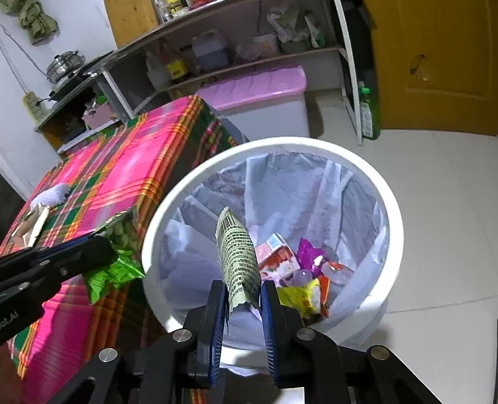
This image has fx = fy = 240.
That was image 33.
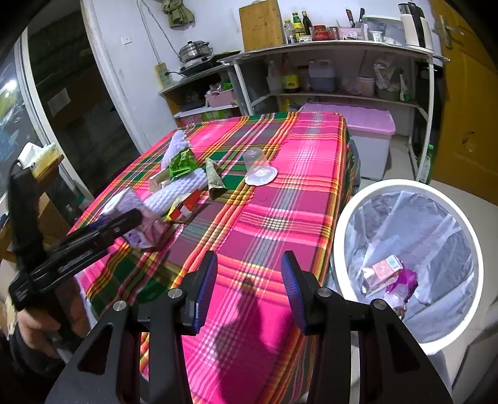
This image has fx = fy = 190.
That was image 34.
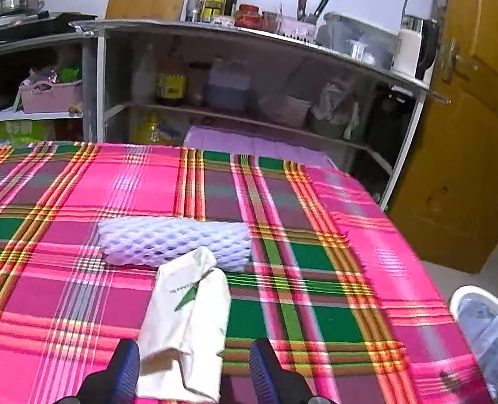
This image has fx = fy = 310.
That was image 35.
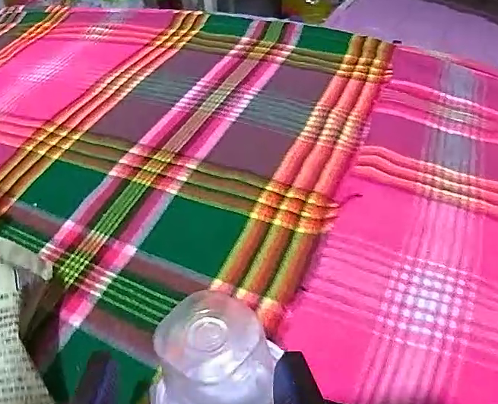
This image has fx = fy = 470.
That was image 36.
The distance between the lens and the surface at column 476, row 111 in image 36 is 10.1 in.
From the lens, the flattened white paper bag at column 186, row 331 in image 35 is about 5.9 in away.
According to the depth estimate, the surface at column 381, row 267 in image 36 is 6.9 in from the camera.
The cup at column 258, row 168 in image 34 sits 10.7 in from the camera.
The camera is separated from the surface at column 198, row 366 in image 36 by 4.3 in.
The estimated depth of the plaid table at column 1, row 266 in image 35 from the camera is 6.9 in.
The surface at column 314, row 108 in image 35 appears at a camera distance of 47.3 in.
